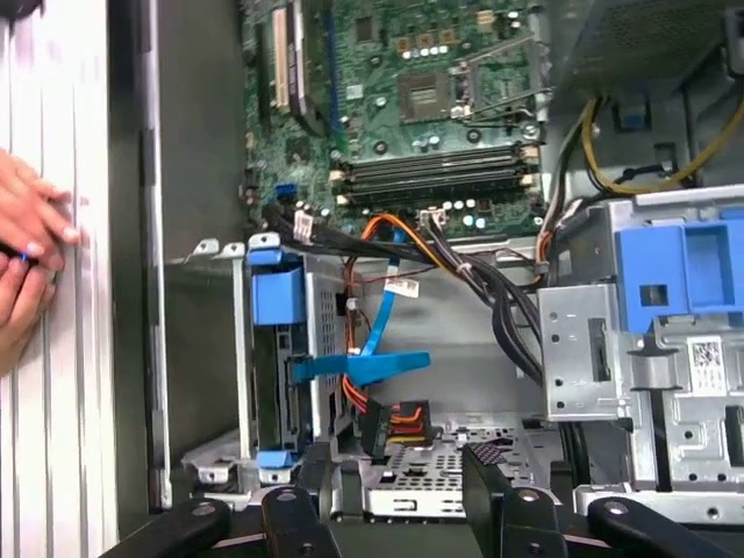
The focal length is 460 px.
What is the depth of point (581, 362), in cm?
20.9
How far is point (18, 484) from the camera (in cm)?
46.0
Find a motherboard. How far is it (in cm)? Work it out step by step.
Location: (388, 105)
Edge pixels: (247, 120), (536, 120)
Size in the image = 536 - 247 = 289 px
Physical size ≈ 24.6 cm
Depth = focal length × physical size / size in the image = 460 × 24.6 / 289 = 39.2 cm
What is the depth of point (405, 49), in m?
0.38
